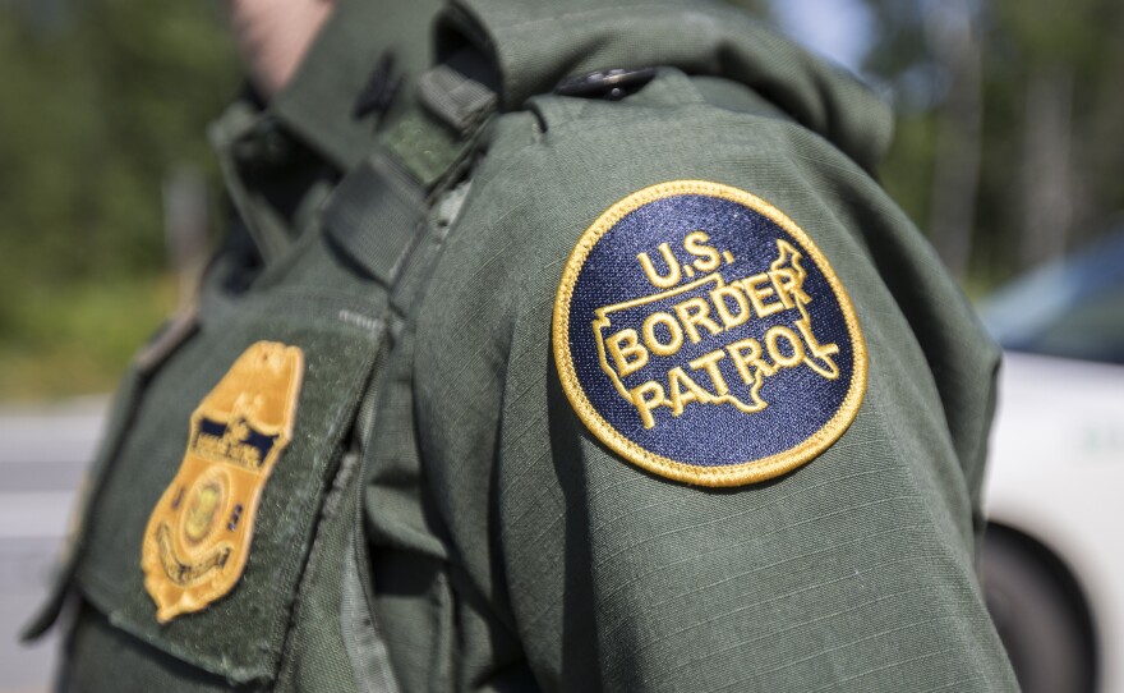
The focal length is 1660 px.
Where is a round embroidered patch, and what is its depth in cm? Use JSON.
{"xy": [706, 336], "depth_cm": 44.5}
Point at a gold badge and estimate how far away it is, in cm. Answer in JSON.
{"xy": [220, 482], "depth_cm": 52.1}
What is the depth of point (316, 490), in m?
0.493
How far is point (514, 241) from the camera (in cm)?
47.1
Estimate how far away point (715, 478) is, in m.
0.434
